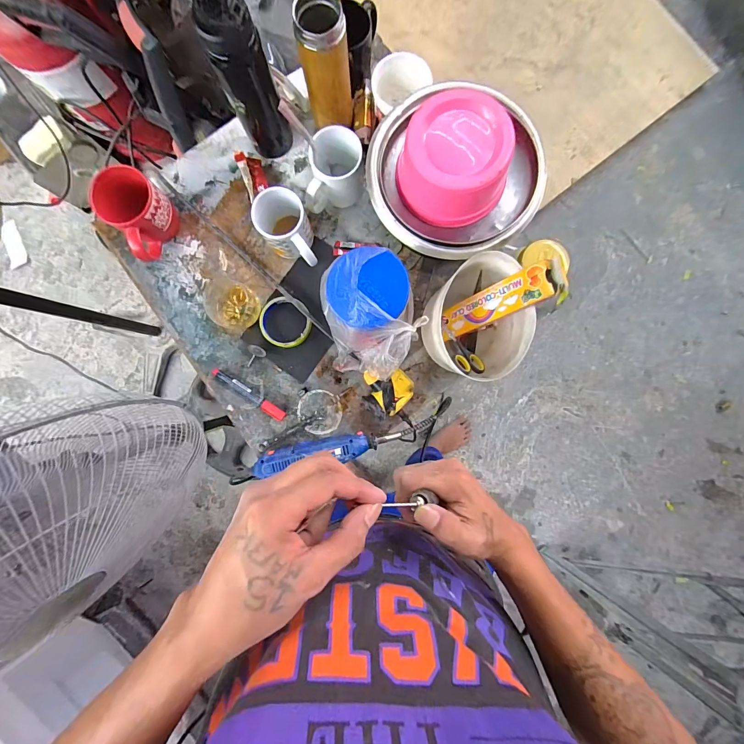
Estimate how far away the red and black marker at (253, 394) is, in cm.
63.0
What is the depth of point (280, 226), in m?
0.559
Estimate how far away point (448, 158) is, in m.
0.461
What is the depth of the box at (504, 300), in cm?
52.0
